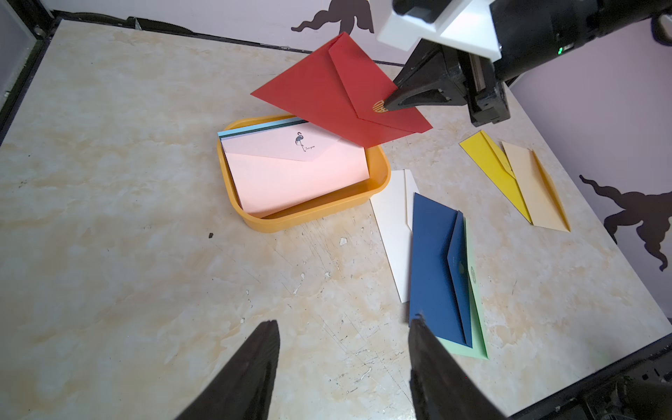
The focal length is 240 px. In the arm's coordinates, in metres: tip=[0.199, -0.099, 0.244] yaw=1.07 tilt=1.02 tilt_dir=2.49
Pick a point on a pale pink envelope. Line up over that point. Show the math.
Pale pink envelope: pixel (276, 182)
Going straight down, the gripper lands at: (292, 343)
Error right in the image ≈ -0.044 m
Error up in the image ≈ 0.185 m
Image right, in the arm's axes = (cos(yaw), sin(yaw)) = (cos(1.07), sin(1.07)) = (0.480, 0.877)
Image up, in the arm's axes = (-sin(yaw), cos(yaw)) = (-0.877, 0.480)
Move = error right × image right + error up × image up = -0.044 × (0.480, 0.877) + 0.185 × (-0.877, 0.480) = (-0.183, 0.050) m
Goal = tip + move = (0.199, -0.099) + (-0.183, 0.050) = (0.016, -0.049) m
Length of the move = √((-0.183)² + 0.050²) = 0.190 m
Already lined up (within 0.02 m)? 0.190 ≥ 0.02, so no
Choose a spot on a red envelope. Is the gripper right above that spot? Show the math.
Red envelope: pixel (334, 89)
Going straight down, the gripper lands at: (292, 343)
Error right in the image ≈ 0.006 m
Error up in the image ≈ 0.199 m
Image right, in the arm's axes = (cos(yaw), sin(yaw)) = (cos(1.07), sin(1.07)) = (0.480, 0.877)
Image up, in the arm's axes = (-sin(yaw), cos(yaw)) = (-0.877, 0.480)
Move = error right × image right + error up × image up = 0.006 × (0.480, 0.877) + 0.199 × (-0.877, 0.480) = (-0.172, 0.101) m
Goal = tip + move = (0.199, -0.099) + (-0.172, 0.101) = (0.027, 0.002) m
Length of the move = √((-0.172)² + 0.101²) = 0.199 m
Lined up (within 0.02 m)? 0.199 ≥ 0.02, so no
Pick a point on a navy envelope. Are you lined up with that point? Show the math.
Navy envelope: pixel (437, 296)
Going straight down, the gripper lands at: (292, 343)
Error right in the image ≈ 0.218 m
Error up in the image ≈ 0.060 m
Image right, in the arm's axes = (cos(yaw), sin(yaw)) = (cos(1.07), sin(1.07)) = (0.480, 0.877)
Image up, in the arm's axes = (-sin(yaw), cos(yaw)) = (-0.877, 0.480)
Move = error right × image right + error up × image up = 0.218 × (0.480, 0.877) + 0.060 × (-0.877, 0.480) = (0.052, 0.220) m
Goal = tip + move = (0.199, -0.099) + (0.052, 0.220) = (0.251, 0.121) m
Length of the move = √(0.052² + 0.220²) = 0.226 m
Lined up (within 0.02 m)? 0.226 ≥ 0.02, so no
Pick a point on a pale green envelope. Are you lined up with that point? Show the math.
Pale green envelope: pixel (477, 328)
Going straight down, the gripper lands at: (292, 343)
Error right in the image ≈ 0.283 m
Error up in the image ≈ 0.019 m
Image right, in the arm's axes = (cos(yaw), sin(yaw)) = (cos(1.07), sin(1.07)) = (0.480, 0.877)
Image up, in the arm's axes = (-sin(yaw), cos(yaw)) = (-0.877, 0.480)
Move = error right × image right + error up × image up = 0.283 × (0.480, 0.877) + 0.019 × (-0.877, 0.480) = (0.119, 0.257) m
Goal = tip + move = (0.199, -0.099) + (0.119, 0.257) = (0.318, 0.158) m
Length of the move = √(0.119² + 0.257²) = 0.283 m
Lined up (within 0.02 m)? 0.283 ≥ 0.02, so no
